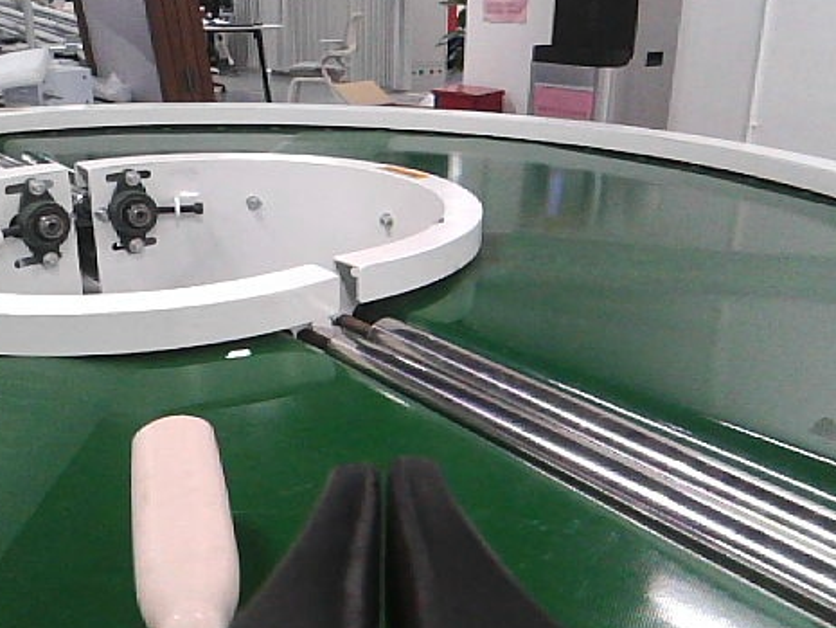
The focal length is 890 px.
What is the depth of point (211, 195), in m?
1.17
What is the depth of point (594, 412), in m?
0.56
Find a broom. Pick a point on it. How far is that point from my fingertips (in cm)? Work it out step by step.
Where the fingertips would meet: at (375, 526), depth: about 12.0 cm
Broom: at (182, 531), depth: about 33.5 cm
Ahead = object depth - fingertip depth = 33.5 - 12.0 = 21.5 cm
Right of the fingertips: about -7.2 cm
Down from the fingertips: about 5.5 cm
Distance = sqrt(ahead^2 + right^2 + down^2) = sqrt(21.5^2 + (-7.2)^2 + 5.5^2) = 23.3 cm
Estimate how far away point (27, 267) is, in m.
1.06
